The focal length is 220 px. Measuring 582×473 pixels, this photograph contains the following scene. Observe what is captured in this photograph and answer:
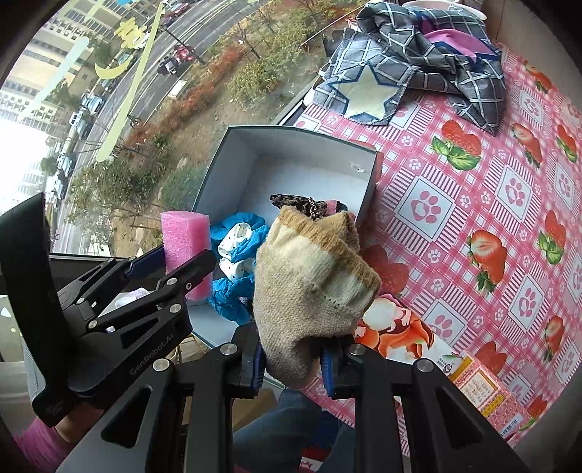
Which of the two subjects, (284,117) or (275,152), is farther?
(284,117)

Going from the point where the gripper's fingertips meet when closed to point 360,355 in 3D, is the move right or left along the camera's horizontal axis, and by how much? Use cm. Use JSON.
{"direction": "right", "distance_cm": 2.4}

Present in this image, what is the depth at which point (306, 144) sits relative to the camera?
0.265m

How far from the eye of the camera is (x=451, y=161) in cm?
25.5

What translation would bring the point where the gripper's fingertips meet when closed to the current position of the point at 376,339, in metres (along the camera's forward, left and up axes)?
(0.091, -0.090, -0.064)

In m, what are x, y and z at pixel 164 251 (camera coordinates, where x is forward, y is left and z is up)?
(0.172, 0.112, -0.003)

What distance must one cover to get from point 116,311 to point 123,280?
0.201 feet

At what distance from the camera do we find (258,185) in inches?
13.90

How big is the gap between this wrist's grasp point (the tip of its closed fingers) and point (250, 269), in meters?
0.140

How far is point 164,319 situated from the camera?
0.099 meters

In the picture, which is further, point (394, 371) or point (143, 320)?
point (143, 320)

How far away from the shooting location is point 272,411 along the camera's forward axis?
1.361 ft

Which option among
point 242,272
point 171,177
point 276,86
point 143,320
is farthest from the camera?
point 171,177

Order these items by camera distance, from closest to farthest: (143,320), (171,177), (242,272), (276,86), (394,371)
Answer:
1. (394,371)
2. (143,320)
3. (242,272)
4. (276,86)
5. (171,177)

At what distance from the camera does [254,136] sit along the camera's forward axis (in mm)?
284

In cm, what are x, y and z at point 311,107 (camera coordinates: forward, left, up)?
(33.3, -3.2, 24.3)

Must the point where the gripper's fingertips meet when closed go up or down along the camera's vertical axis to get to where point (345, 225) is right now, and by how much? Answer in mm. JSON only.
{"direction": "up", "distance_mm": 45}

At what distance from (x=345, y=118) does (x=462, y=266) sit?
288mm

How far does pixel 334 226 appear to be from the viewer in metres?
0.085

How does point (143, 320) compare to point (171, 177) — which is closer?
point (143, 320)

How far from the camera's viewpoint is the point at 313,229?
3.08 inches

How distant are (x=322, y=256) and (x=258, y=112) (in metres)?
1.286

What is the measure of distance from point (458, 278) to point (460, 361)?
4.52 inches

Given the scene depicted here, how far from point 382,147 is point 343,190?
0.308 feet

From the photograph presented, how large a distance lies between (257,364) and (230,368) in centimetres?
1.0

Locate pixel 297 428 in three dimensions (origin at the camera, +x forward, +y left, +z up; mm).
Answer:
(362, -9, -382)

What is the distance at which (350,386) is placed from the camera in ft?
0.211
